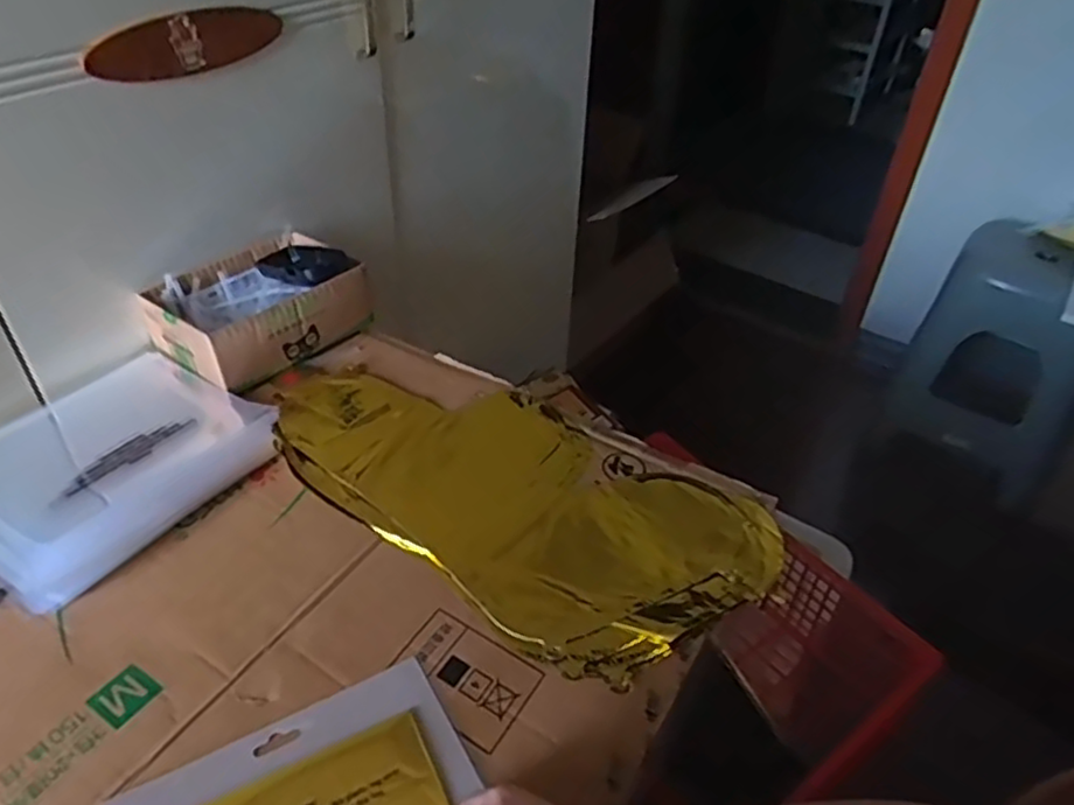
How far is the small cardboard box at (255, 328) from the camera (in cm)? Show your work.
Endpoints: (154, 345), (364, 268)
Actual size ≈ 22.7 cm
Apparent size = √((364 - 154)² + (345 - 268)²) = 224 px
Focal length ≈ 750 px
Depth = focal length × actual size / apparent size = 750 × 22.7 / 224 = 76.0 cm
